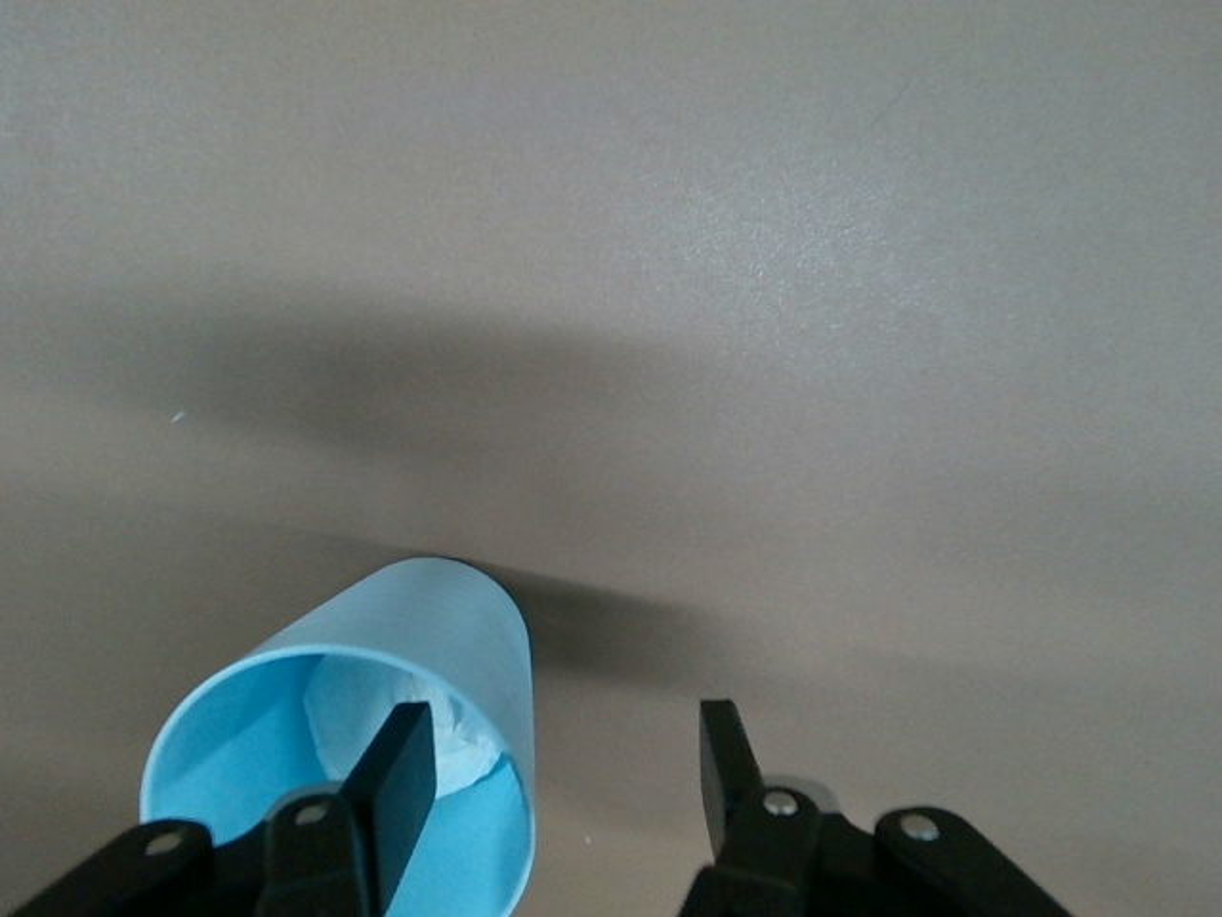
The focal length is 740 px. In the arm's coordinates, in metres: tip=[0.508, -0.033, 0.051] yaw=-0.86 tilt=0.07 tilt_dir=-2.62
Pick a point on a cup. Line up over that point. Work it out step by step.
Cup: pixel (474, 644)
Going straight down, the gripper lands at: (579, 626)
Offset right in the picture ≈ -0.021 m
Offset up in the picture ≈ 0.019 m (as if seen from straight overhead; perspective puts the point's pixel below the landing spot)
Picture right, in the arm's axes = (cos(yaw), sin(yaw)) = (cos(-0.86), sin(-0.86)) = (0.652, -0.758)
Picture up, in the arm's axes = (-sin(yaw), cos(yaw)) = (0.758, 0.652)
Move = offset right × picture right + offset up × picture up = -0.021 × (0.652, -0.758) + 0.019 × (0.758, 0.652) = (0.001, 0.028) m
Goal = tip + move = (0.508, -0.033) + (0.001, 0.028) = (0.509, -0.005) m
Distance to move = √(0.001² + 0.028²) = 0.028 m
Lined up to begin with (within 0.02 m)? 0.028 ≥ 0.02, so no
